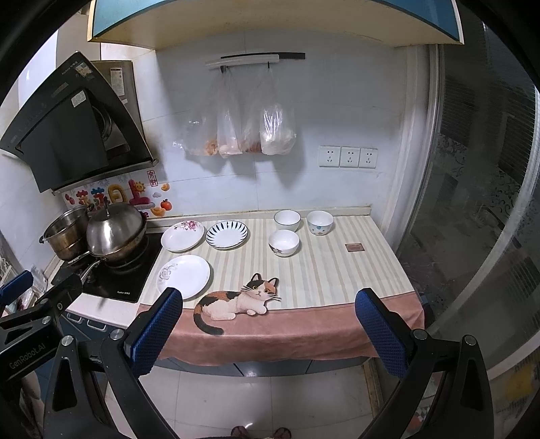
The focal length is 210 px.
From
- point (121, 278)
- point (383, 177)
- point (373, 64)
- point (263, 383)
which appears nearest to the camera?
point (373, 64)

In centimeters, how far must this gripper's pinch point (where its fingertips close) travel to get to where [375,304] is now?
6.5

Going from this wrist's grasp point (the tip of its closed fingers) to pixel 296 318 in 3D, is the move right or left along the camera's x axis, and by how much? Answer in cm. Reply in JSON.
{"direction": "right", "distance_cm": 7.8}

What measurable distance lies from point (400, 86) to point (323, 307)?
871mm

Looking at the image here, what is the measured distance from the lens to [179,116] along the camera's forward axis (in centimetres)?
64.5

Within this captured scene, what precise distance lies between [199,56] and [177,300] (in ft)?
2.53

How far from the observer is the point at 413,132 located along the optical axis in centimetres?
55.8

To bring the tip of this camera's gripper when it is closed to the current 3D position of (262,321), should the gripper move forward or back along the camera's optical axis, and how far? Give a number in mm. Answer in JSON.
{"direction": "forward", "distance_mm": 425}

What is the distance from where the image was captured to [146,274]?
69.9 cm

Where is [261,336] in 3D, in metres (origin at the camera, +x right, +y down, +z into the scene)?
(-0.020, 0.290, 0.519)

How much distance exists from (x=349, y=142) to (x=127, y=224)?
908 mm

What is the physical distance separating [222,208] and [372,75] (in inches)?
33.31

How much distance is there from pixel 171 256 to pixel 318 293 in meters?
0.58

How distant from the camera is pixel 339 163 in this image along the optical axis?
78.6 cm

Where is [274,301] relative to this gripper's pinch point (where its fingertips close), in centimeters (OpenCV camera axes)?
(1.7, 18.0, 47.7)

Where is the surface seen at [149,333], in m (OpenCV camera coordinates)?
(-0.055, 0.048, 0.076)

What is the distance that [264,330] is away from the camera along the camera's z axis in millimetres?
530

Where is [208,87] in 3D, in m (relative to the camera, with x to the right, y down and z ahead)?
(-0.211, -0.494, 0.585)

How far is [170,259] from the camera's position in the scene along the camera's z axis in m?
0.77

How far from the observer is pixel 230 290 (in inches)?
25.40

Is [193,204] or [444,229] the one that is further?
[193,204]

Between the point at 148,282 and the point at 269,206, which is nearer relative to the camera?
the point at 148,282

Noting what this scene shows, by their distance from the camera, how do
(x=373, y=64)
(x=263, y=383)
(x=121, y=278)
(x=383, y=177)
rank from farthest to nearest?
1. (x=263, y=383)
2. (x=383, y=177)
3. (x=121, y=278)
4. (x=373, y=64)

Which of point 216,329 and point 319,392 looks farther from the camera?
point 319,392

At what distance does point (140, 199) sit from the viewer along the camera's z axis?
861mm

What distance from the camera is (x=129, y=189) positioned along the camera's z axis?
0.82 m

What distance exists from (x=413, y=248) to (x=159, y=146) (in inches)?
45.84
